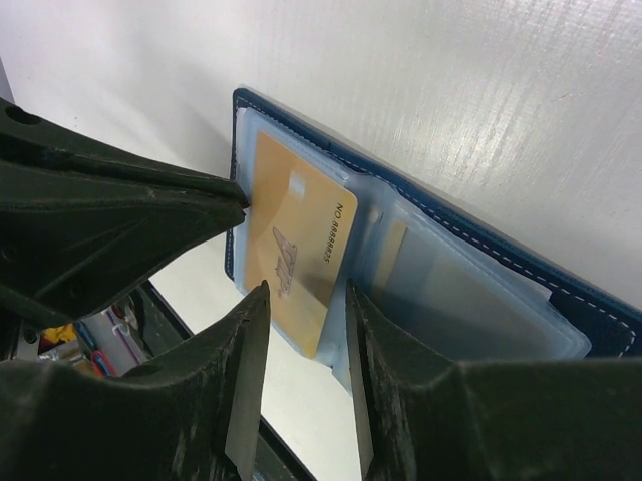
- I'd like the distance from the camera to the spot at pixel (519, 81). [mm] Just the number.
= 88
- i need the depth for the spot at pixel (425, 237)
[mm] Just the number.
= 116
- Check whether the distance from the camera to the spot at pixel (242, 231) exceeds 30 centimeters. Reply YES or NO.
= NO.
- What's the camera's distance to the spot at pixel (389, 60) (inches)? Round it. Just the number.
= 4
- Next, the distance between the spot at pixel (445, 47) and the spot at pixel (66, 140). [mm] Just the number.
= 126
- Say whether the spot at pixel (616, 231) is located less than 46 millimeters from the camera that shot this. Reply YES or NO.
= NO.
